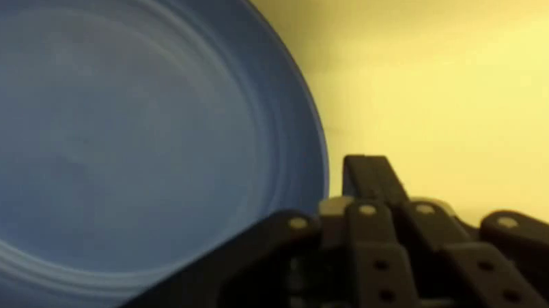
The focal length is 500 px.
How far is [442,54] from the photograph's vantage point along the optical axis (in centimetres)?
21.9

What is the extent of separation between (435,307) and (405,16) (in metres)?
0.145

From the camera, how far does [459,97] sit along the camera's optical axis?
23.0cm

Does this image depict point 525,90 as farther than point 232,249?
Yes

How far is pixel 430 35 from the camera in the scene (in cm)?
21.4

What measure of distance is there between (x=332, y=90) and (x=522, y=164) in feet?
0.337

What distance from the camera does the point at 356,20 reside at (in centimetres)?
21.2

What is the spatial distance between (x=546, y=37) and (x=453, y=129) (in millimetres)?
56

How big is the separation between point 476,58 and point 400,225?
124 millimetres

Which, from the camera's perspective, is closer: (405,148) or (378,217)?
(378,217)

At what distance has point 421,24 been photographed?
8.32 inches

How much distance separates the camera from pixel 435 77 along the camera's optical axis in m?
0.225

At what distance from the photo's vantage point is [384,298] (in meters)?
0.090

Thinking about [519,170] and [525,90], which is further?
[519,170]

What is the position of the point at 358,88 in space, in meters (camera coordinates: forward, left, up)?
(0.230, -0.039, 0.031)

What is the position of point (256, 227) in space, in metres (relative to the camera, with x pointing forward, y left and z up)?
(0.121, 0.004, -0.018)

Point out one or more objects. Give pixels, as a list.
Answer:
- blue plate (85, 131)

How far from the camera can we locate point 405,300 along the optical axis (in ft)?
0.295
